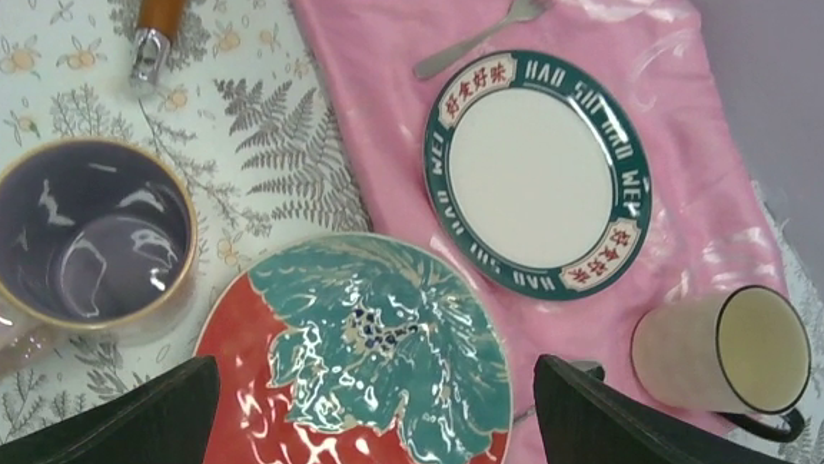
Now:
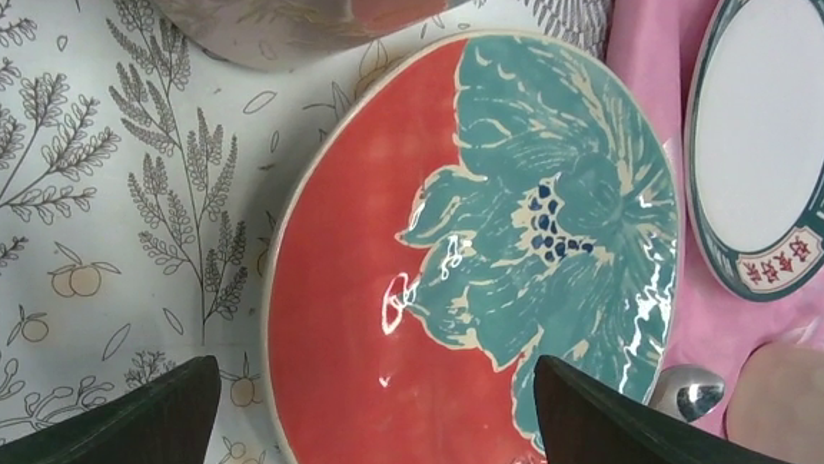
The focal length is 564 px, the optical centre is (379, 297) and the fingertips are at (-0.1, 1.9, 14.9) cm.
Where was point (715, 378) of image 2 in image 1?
[588, 363]
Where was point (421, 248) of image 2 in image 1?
[287, 384]
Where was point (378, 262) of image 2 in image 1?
[261, 406]
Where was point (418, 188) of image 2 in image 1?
[267, 354]
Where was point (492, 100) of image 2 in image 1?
[289, 286]
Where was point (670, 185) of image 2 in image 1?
[446, 265]
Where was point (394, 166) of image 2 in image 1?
[243, 351]
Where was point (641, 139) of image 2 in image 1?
[405, 252]
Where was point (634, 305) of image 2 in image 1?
[469, 347]
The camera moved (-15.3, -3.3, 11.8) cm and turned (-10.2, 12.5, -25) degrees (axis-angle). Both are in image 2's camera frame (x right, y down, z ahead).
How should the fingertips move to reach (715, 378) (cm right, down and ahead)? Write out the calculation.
In image 1: (588, 363)
Lens distortion: small
With the camera's turn undone = (588, 363) rotated by (10.2, -12.5, 25) degrees = (435, 316)
Disparity in x = 435 - 715 = -280 px
Pixels from centre = 435 - 379 = 56 px
Depth = (focal length * move right - pixels from centre * move ahead) / disparity = (564 * (-15.3) - 56 * 11.8) / (-280) = (-8629.2 - 660.8) / (-280) = -9290 / (-280) = 33.2 cm
Right of the camera: about 20.0 cm
Down from the camera: about 4.9 cm
Offset = (right, down, depth) - fingertips = (20.0, 4.9, 33.2) - (-0.1, 1.9, 14.9) = (20.1, 3.0, 18.3) cm
Is that point where the fingertips would close? no
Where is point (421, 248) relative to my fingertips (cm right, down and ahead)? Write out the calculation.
In image 1: (287, 384)
Lens distortion: small
With the camera's turn undone = (287, 384) rotated by (10.2, -12.5, 25) degrees = (150, 211)
Disparity in x = 150 - 421 = -271 px
Pixels from centre = 150 - 379 = -229 px
Depth = (focal length * move right - pixels from centre * move ahead) / disparity = (564 * (-15.3) - (-229) * 11.8) / (-271) = (-8629.2 - (-2702.2)) / (-271) = -5927 / (-271) = 21.9 cm
Right of the camera = (x - centre x) * depth / focal length = (421 - 379) * 21.9 / 564 = 1.6 cm
Down from the camera = (y - centre y) * depth / focal length = (248 - 297) * 21.9 / 564 = -1.9 cm
Offset = (right, down, depth) - fingertips = (1.6, -1.9, 21.9) - (-0.1, 1.9, 14.9) = (1.7, -3.8, 7.0) cm
Is that point where the fingertips would close? no
